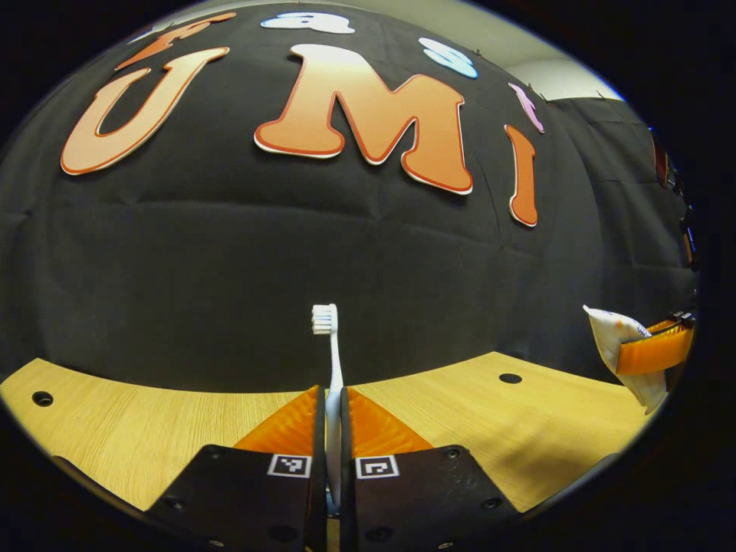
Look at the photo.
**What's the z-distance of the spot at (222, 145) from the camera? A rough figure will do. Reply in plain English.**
In this image, the depth of the spot at (222, 145) is roughly 9 inches.

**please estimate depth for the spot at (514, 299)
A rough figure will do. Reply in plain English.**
The spot at (514, 299) lies at roughly 23 inches from the camera.

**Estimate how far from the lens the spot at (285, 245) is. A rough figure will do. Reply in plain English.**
The range from the camera to the spot at (285, 245) is 12 inches.

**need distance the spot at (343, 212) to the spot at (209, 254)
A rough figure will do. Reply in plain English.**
The distance of the spot at (343, 212) from the spot at (209, 254) is about 7 inches.

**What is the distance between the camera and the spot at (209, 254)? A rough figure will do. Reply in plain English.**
The spot at (209, 254) lies at roughly 10 inches from the camera.

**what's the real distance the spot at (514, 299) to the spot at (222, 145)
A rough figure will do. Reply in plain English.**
The vector from the spot at (514, 299) to the spot at (222, 145) has a length of 29 inches.

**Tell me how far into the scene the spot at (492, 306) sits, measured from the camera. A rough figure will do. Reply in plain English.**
The z-distance from the camera to the spot at (492, 306) is 21 inches.

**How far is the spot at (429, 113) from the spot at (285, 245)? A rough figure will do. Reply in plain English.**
A straight line from the spot at (429, 113) to the spot at (285, 245) would be 15 inches long.

